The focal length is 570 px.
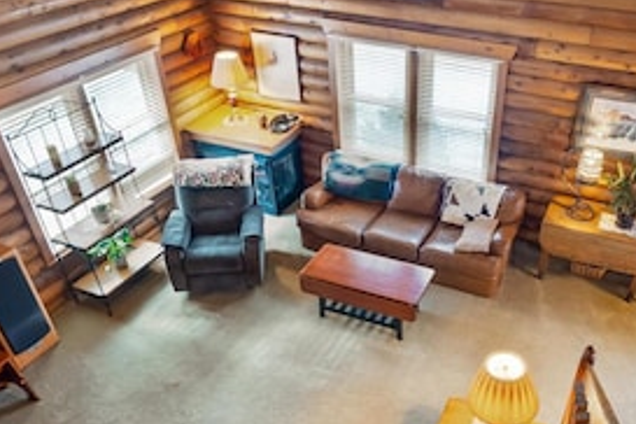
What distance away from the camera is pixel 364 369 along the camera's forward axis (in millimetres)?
4577

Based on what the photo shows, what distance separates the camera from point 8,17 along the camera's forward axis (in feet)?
15.8

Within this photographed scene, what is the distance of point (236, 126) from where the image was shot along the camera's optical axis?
6.72m

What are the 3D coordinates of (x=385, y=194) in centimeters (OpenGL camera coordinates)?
(75, 16, -584)

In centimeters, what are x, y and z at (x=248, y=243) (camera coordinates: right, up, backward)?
(-57, -31, -538)

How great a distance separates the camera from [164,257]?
19.4 feet

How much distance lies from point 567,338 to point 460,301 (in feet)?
3.34

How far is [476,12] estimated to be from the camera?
16.8 feet

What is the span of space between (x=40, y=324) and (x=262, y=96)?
11.0ft

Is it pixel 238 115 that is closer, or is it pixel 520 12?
pixel 520 12

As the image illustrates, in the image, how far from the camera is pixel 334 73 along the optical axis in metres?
6.16

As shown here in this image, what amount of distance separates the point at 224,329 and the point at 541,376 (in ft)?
8.97

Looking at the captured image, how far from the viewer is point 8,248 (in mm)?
4799

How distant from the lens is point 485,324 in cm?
488

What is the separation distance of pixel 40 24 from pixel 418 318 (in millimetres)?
3921

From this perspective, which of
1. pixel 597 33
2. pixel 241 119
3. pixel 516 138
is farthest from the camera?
pixel 241 119

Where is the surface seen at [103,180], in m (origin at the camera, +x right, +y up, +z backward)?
(-1.94, 0.26, -5.84)

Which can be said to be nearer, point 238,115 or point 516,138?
point 516,138

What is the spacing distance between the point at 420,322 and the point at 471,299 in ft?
1.95

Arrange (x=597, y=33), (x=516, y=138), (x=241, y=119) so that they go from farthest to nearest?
(x=241, y=119), (x=516, y=138), (x=597, y=33)

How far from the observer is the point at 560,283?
5295mm

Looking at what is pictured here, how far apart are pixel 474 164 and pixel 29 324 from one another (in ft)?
13.9
